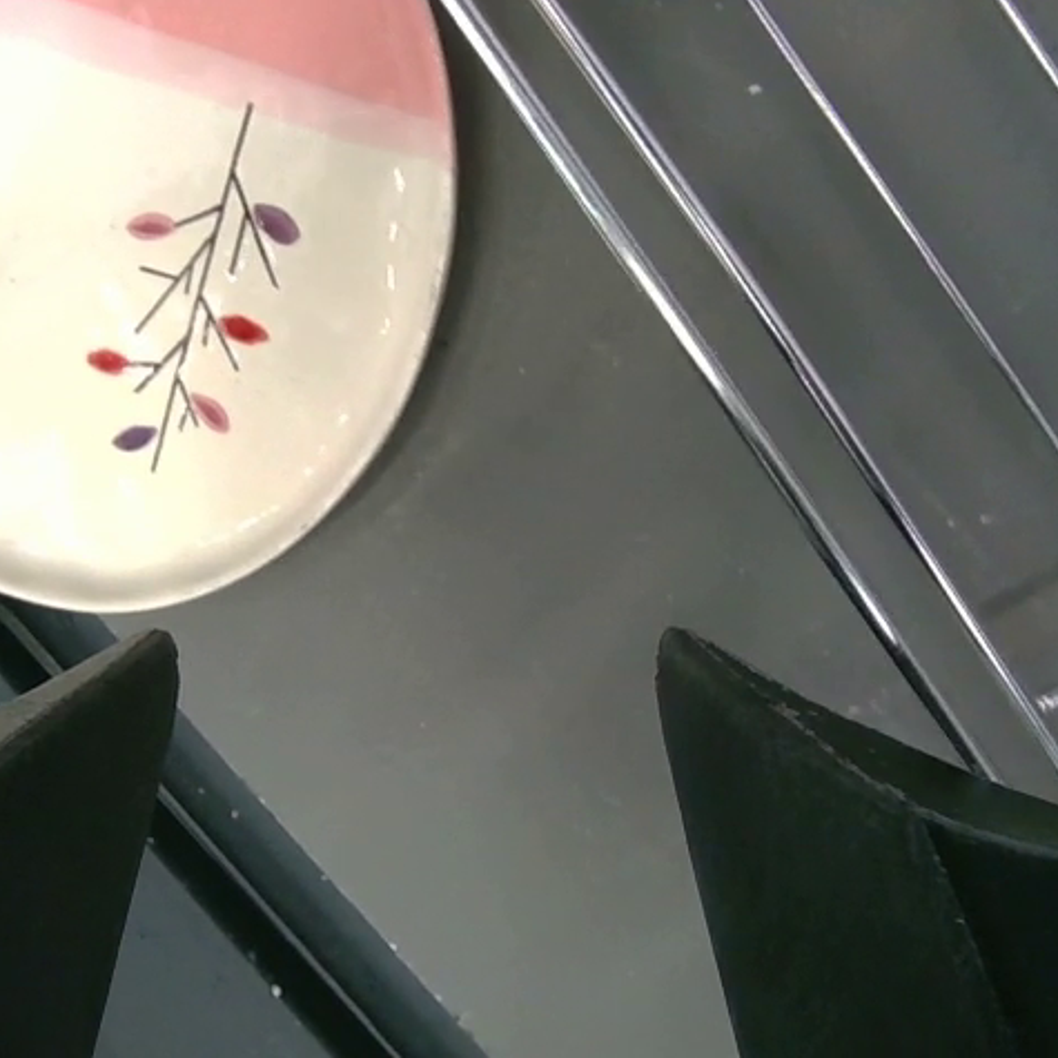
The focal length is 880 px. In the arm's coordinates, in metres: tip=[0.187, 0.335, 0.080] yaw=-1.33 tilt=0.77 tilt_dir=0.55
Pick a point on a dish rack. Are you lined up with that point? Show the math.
Dish rack: pixel (900, 168)
Spot straight below the gripper: (498, 573)
Offset right in the image ≈ 0.082 m
Offset up in the image ≈ 0.090 m
Image right, in the arm's axes = (cos(yaw), sin(yaw)) = (cos(-1.33), sin(-1.33)) = (0.238, -0.971)
Image up, in the arm's axes = (-sin(yaw), cos(yaw)) = (0.971, 0.238)
Move = offset right * image right + offset up * image up = 0.082 * (0.238, -0.971) + 0.090 * (0.971, 0.238) = (0.107, -0.058) m
Target = tip + move = (0.187, 0.335) + (0.107, -0.058) = (0.294, 0.277) m
Length of the move = sqrt(0.107^2 + (-0.058)^2) = 0.122 m
Lined up (within 0.02 m)? 0.122 >= 0.02, so no
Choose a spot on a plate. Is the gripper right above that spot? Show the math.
Plate: pixel (94, 255)
Spot straight below the gripper: (498, 573)
Offset right in the image ≈ -0.104 m
Offset up in the image ≈ 0.077 m
Image right, in the arm's axes = (cos(yaw), sin(yaw)) = (cos(-1.33), sin(-1.33)) = (0.238, -0.971)
Image up, in the arm's axes = (-sin(yaw), cos(yaw)) = (0.971, 0.238)
Move = offset right * image right + offset up * image up = -0.104 * (0.238, -0.971) + 0.077 * (0.971, 0.238) = (0.050, 0.119) m
Target = tip + move = (0.187, 0.335) + (0.050, 0.119) = (0.237, 0.454) m
Length of the move = sqrt(0.050^2 + 0.119^2) = 0.129 m
Lined up (within 0.02 m)? 0.129 >= 0.02, so no
